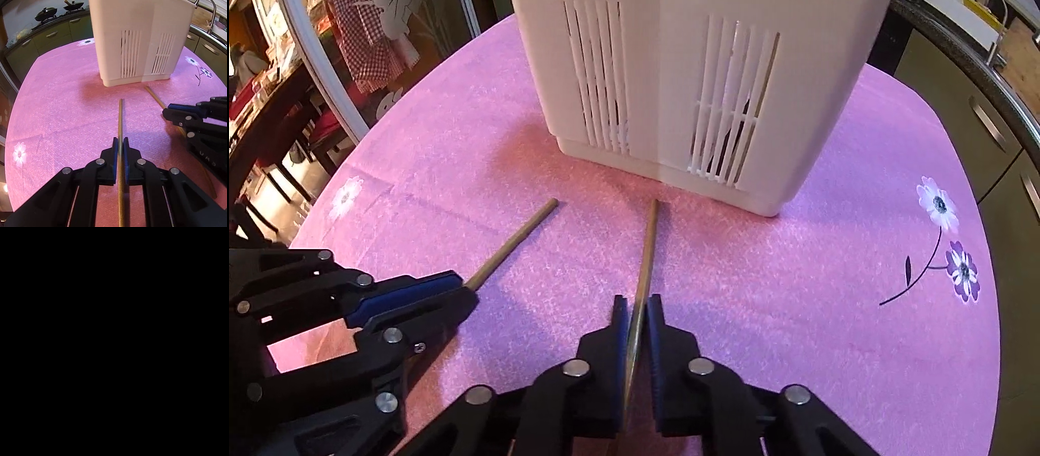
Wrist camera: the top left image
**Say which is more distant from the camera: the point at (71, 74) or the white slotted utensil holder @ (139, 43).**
The point at (71, 74) is deeper.

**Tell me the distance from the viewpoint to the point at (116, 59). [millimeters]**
About 132 mm from the camera.

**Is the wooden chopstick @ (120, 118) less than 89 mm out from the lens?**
No

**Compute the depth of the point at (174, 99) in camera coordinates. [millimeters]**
Approximately 161 mm.

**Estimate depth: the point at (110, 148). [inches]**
Somewhere near 3.9 in.

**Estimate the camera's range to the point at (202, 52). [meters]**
Approximately 0.441 m.

